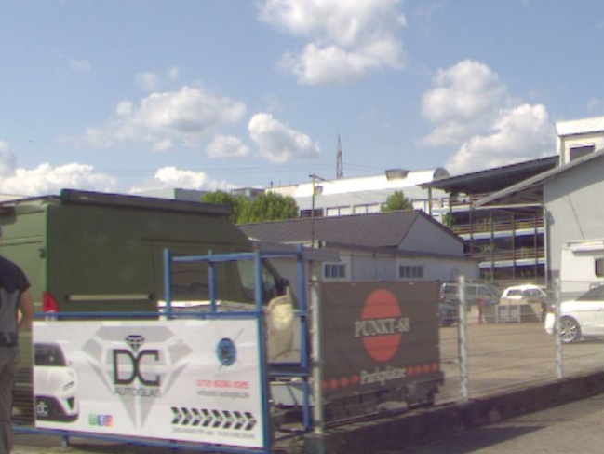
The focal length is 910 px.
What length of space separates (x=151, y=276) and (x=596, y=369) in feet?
20.6

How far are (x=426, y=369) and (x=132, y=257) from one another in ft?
13.8

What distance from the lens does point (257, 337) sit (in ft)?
24.6

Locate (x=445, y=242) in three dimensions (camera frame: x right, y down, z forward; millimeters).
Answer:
(11550, 1182, 72624)

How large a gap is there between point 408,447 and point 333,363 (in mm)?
1190

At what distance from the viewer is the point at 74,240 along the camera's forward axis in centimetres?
1102

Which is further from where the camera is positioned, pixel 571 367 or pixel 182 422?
pixel 571 367

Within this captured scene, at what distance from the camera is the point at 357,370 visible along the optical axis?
825 cm

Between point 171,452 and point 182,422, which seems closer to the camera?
point 182,422

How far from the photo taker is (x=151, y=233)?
11.8 meters

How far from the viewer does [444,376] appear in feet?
31.0

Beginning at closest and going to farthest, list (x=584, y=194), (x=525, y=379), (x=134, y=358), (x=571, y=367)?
(x=134, y=358), (x=525, y=379), (x=571, y=367), (x=584, y=194)

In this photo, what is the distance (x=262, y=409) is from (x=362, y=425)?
115 centimetres

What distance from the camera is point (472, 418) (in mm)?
9556

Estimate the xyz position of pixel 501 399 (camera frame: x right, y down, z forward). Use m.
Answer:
(2.28, 1.88, 10.11)

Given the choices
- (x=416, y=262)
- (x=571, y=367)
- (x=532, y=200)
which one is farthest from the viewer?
(x=416, y=262)

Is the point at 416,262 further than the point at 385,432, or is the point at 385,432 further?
the point at 416,262

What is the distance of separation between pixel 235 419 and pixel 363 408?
131 centimetres

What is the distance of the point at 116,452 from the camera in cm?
875

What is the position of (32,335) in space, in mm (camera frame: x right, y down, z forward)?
(-1809, 722, 6515)

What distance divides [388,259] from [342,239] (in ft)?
27.9

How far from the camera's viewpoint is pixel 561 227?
36150 millimetres

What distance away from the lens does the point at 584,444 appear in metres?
8.21
